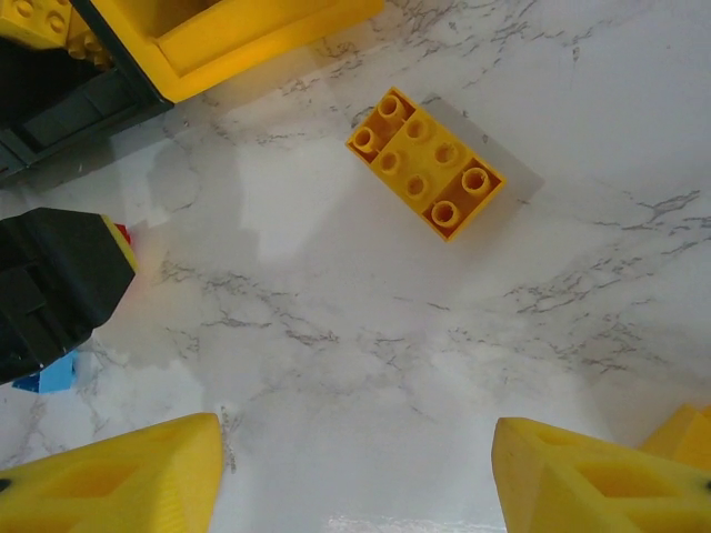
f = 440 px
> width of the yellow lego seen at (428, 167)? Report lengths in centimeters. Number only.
3.1
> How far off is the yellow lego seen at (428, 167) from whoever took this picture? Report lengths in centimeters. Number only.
17.0
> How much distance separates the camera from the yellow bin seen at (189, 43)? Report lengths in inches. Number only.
7.9
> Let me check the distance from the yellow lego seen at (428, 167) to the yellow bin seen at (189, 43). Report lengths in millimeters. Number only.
128
